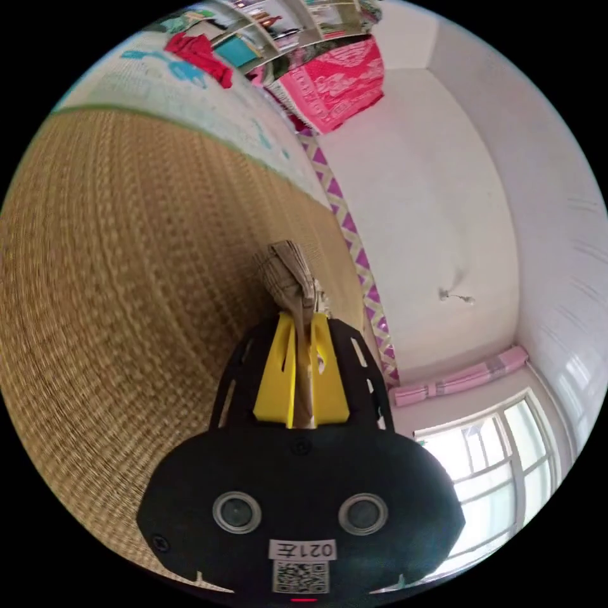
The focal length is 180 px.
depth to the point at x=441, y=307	1.940 m
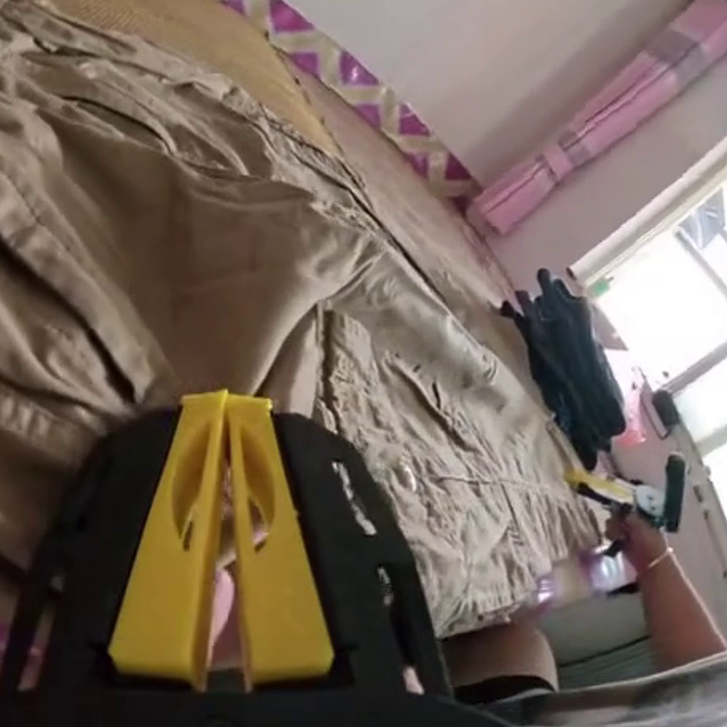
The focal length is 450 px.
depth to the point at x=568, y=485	0.857 m
